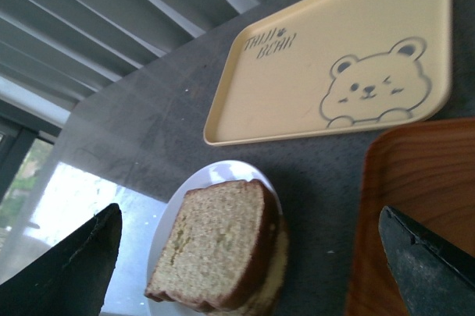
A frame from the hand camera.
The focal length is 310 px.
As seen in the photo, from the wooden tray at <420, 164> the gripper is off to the left.
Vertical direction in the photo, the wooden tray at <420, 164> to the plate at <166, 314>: down.
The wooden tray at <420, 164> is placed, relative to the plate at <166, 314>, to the right in this shot.
